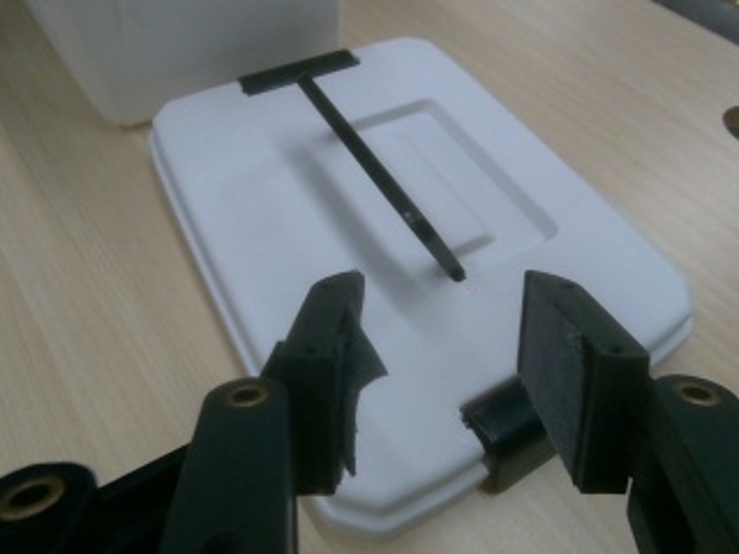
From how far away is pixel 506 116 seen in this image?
0.857 ft

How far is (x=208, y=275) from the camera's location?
0.694 ft

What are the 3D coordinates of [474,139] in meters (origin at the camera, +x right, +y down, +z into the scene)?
(0.053, -0.069, 0.249)

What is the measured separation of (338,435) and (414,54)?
262mm

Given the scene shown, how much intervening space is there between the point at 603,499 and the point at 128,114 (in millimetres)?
295

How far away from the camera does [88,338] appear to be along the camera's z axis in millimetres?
216

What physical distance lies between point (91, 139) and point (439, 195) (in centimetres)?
19.7

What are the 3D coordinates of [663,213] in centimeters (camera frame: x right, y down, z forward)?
(16.2, -3.5, 26.7)

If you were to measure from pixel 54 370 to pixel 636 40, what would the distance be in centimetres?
42.3

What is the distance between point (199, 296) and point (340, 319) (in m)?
0.16

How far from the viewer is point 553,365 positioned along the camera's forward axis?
0.09 m

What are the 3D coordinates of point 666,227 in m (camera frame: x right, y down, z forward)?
(0.160, -0.027, 0.261)

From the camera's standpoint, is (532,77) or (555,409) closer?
(555,409)

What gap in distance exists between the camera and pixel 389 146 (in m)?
0.25

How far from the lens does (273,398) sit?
0.07m

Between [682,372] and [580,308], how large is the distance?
16.9 cm

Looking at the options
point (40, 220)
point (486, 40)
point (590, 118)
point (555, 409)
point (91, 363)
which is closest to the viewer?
point (555, 409)

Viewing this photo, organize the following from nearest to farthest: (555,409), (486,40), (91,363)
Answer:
(555,409) < (91,363) < (486,40)

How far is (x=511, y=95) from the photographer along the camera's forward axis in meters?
0.32

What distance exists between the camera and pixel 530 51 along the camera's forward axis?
349 millimetres

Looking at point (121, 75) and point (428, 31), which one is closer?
point (121, 75)

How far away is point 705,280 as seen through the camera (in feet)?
0.80

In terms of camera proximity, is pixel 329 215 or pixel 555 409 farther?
pixel 329 215
